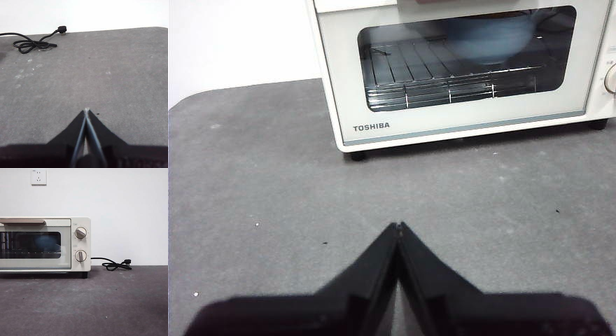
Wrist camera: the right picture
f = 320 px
Guess how far the spot at (537, 260) is from the lens. [meters]
Answer:
Approximately 0.25 m.
Distance from the spot at (254, 94) to the blue bowl near (487, 41), in meters?
Answer:
0.50 m or so.
What's the z-distance of the blue bowl near (487, 41) from the camera, in meters?
Answer:
0.33 m or so.
